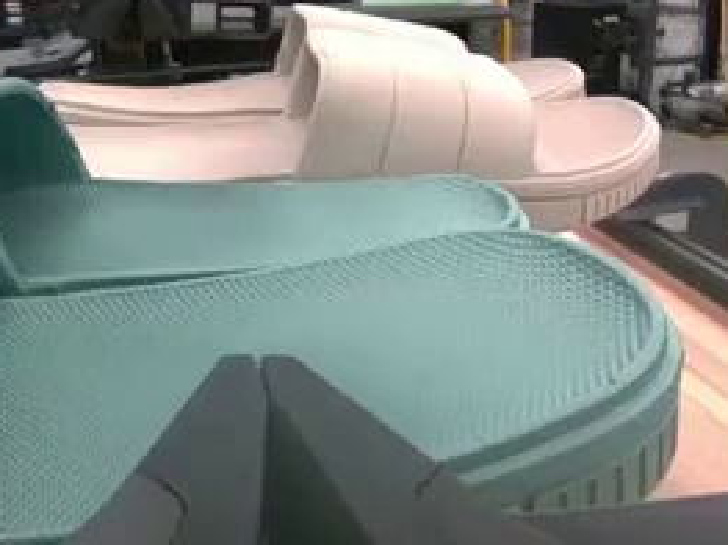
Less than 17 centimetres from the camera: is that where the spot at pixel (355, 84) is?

No.

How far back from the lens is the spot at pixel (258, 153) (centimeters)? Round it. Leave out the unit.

31

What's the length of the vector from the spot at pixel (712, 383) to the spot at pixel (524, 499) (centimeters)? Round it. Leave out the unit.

42

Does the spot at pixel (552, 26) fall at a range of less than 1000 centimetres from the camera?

Yes.

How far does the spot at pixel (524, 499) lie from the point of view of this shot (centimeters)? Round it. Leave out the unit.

14

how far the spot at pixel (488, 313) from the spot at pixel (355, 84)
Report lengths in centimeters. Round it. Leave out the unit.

14

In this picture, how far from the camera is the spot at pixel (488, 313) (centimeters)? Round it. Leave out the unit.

17

